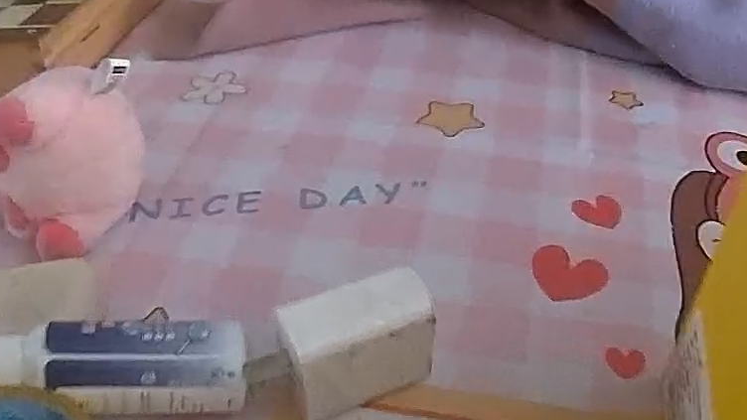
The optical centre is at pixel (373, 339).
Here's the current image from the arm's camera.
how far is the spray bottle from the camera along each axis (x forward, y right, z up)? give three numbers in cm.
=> (24.0, -7.1, -1.5)
